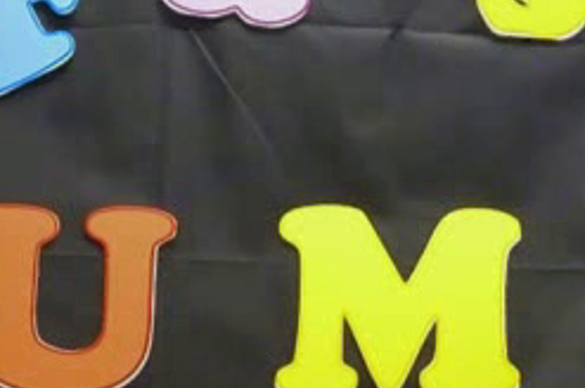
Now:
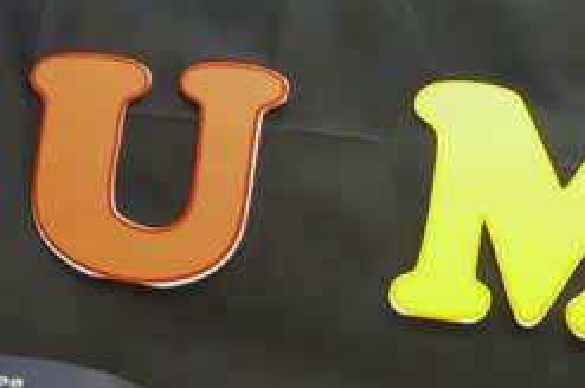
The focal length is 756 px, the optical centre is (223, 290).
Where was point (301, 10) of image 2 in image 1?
[180, 154]
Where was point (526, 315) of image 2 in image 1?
[388, 387]
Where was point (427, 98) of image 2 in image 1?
[289, 222]
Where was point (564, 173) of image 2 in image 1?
[405, 270]
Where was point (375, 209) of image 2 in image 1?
[255, 317]
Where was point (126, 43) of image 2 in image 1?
[34, 193]
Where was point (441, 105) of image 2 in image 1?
[301, 227]
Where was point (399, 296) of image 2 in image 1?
[282, 385]
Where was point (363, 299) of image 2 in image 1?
out of view
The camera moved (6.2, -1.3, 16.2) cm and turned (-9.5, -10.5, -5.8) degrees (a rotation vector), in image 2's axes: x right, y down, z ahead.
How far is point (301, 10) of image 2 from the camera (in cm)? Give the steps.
In image 1: (180, 154)
Lens distortion: too large to triangulate
Depth ~ 78.9 cm
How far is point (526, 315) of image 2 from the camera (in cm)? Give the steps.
In image 1: (388, 387)
Lens distortion: too large to triangulate
Depth ~ 76.2 cm
